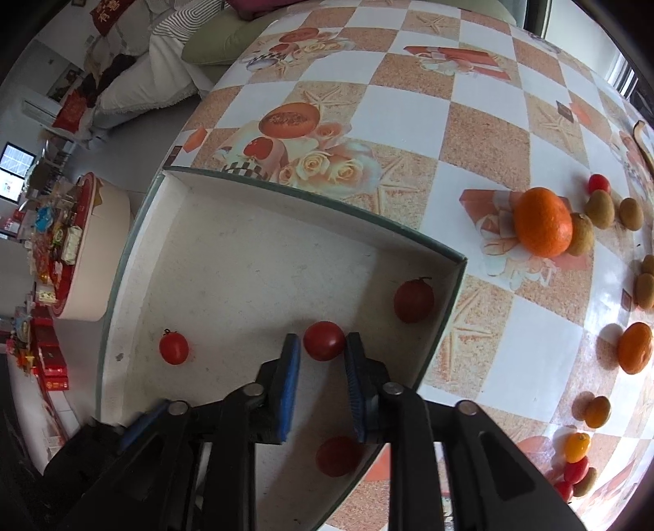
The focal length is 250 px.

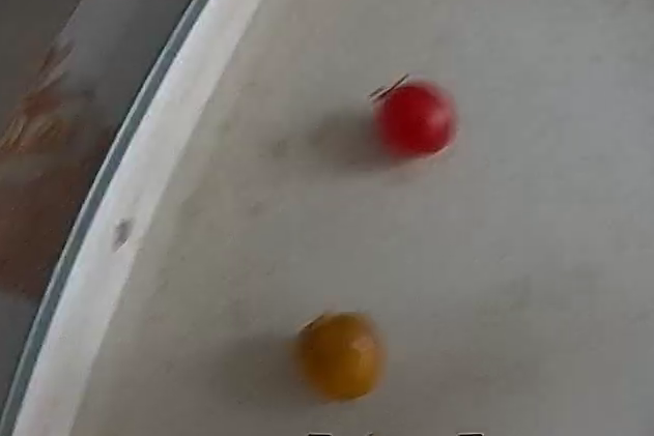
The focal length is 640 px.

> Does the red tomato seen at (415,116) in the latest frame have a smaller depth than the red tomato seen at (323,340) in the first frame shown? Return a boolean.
false
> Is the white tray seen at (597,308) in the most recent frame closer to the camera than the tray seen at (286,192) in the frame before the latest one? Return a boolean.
false
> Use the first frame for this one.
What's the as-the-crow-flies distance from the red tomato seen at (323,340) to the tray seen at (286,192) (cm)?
7.5 cm
